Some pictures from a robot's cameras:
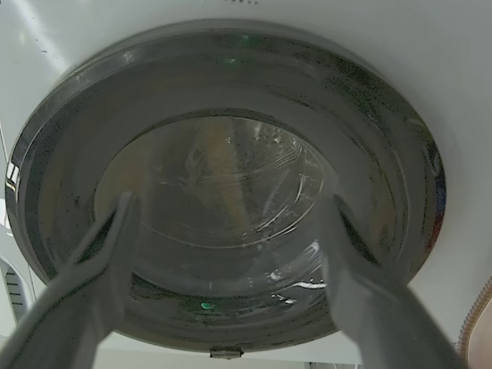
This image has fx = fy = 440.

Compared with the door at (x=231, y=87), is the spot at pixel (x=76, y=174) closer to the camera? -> no
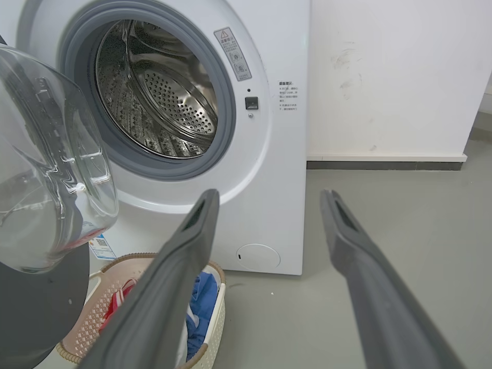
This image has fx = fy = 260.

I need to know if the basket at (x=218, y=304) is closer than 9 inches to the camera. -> no
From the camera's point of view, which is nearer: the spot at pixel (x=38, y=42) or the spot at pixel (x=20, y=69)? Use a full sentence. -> Checking the spot at pixel (x=38, y=42) against the spot at pixel (x=20, y=69), the one with less depth is the spot at pixel (x=20, y=69).
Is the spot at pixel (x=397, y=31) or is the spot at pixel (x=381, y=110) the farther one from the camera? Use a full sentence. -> Measured from the camera, the farther of the spot at pixel (x=397, y=31) and the spot at pixel (x=381, y=110) is the spot at pixel (x=381, y=110).
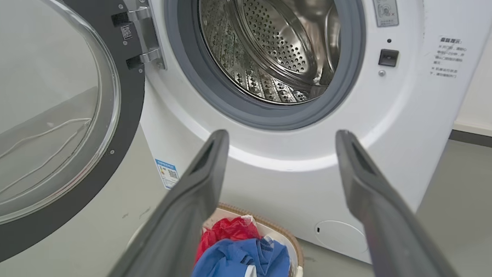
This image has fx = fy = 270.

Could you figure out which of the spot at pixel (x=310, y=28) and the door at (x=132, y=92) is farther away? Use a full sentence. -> As for the spot at pixel (x=310, y=28) and the door at (x=132, y=92), the farther away is the spot at pixel (x=310, y=28).
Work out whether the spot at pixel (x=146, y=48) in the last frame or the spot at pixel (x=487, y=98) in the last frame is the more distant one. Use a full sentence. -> Of the spot at pixel (x=146, y=48) in the last frame and the spot at pixel (x=487, y=98) in the last frame, the camera is farther from the spot at pixel (x=487, y=98) in the last frame.
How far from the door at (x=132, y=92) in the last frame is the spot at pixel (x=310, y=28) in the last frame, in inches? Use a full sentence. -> Taking depth into account, the spot at pixel (x=310, y=28) in the last frame and the door at (x=132, y=92) in the last frame are 19.4 inches apart.
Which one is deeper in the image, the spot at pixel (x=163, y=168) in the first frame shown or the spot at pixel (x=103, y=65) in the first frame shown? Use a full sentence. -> For the spot at pixel (x=103, y=65) in the first frame shown versus the spot at pixel (x=163, y=168) in the first frame shown, the deeper object is the spot at pixel (x=163, y=168) in the first frame shown.
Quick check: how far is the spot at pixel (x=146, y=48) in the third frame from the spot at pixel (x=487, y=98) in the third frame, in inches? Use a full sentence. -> Taking depth into account, the spot at pixel (x=146, y=48) in the third frame and the spot at pixel (x=487, y=98) in the third frame are 38.9 inches apart.
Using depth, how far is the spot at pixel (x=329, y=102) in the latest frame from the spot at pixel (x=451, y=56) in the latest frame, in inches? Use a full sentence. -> The 3D distance between the spot at pixel (x=329, y=102) in the latest frame and the spot at pixel (x=451, y=56) in the latest frame comes to 6.9 inches.
